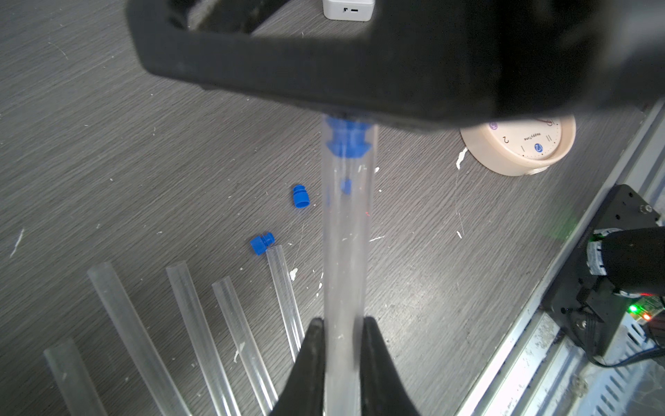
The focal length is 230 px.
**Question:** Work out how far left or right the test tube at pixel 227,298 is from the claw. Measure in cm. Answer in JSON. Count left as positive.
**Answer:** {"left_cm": 9.9}

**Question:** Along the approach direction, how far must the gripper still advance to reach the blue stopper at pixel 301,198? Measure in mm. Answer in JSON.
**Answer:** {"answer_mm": 154}

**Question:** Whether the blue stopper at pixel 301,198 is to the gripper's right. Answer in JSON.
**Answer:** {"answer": false}

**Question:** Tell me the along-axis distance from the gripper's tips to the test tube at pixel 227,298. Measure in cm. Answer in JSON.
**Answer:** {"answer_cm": 8.9}

